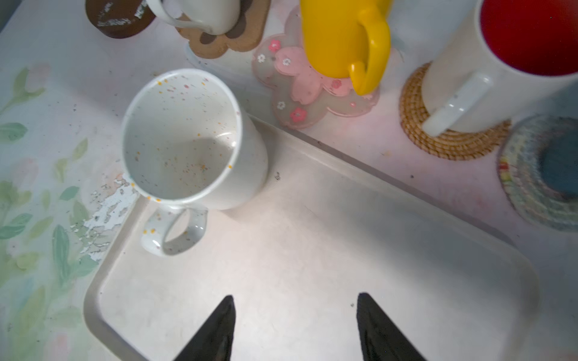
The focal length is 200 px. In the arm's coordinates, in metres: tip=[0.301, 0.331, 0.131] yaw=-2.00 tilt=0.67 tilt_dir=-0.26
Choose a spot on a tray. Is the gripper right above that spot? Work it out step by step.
Tray: pixel (332, 236)
Where the gripper would land: (307, 264)
Gap right in the picture ≈ 0.026 m
Gap up in the picture ≈ 0.026 m
Picture right, in the arm's axes = (cos(yaw), sin(yaw)) = (cos(-2.00), sin(-2.00)) = (-0.416, -0.909)
Picture up, in the arm's axes = (-sin(yaw), cos(yaw)) = (0.909, -0.416)
Move = gap right · picture right + gap up · picture up = 0.026 · (-0.416, -0.909) + 0.026 · (0.909, -0.416) = (0.013, -0.034) m
Goal = tip + move = (0.301, 0.331) + (0.013, -0.034) = (0.314, 0.297) m
Length of the move = √(0.013² + (-0.034)²) = 0.036 m
Lined up (within 0.02 m)? 0.036 ≥ 0.02, so no
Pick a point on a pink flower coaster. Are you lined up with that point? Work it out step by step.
Pink flower coaster: pixel (308, 93)
Where the gripper would land: (307, 264)
Gap right in the picture ≈ 0.002 m
Gap up in the picture ≈ 0.178 m
Picture right, in the arm's axes = (cos(yaw), sin(yaw)) = (cos(-2.00), sin(-2.00)) = (-0.416, -0.909)
Picture up, in the arm's axes = (-sin(yaw), cos(yaw)) = (0.909, -0.416)
Move = gap right · picture right + gap up · picture up = 0.002 · (-0.416, -0.909) + 0.178 · (0.909, -0.416) = (0.161, -0.076) m
Goal = tip + move = (0.301, 0.331) + (0.161, -0.076) = (0.462, 0.255) m
Length of the move = √(0.161² + (-0.076)²) = 0.178 m
Lined up (within 0.02 m)? 0.178 ≥ 0.02, so no
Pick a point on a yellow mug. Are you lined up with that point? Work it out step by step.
Yellow mug: pixel (346, 29)
Where the gripper would land: (307, 264)
Gap right in the picture ≈ 0.036 m
Gap up in the picture ≈ 0.176 m
Picture right, in the arm's axes = (cos(yaw), sin(yaw)) = (cos(-2.00), sin(-2.00)) = (-0.416, -0.909)
Picture up, in the arm's axes = (-sin(yaw), cos(yaw)) = (0.909, -0.416)
Move = gap right · picture right + gap up · picture up = 0.036 · (-0.416, -0.909) + 0.176 · (0.909, -0.416) = (0.145, -0.106) m
Goal = tip + move = (0.301, 0.331) + (0.145, -0.106) = (0.446, 0.225) m
Length of the move = √(0.145² + (-0.106)²) = 0.180 m
Lined up (within 0.02 m)? 0.180 ≥ 0.02, so no
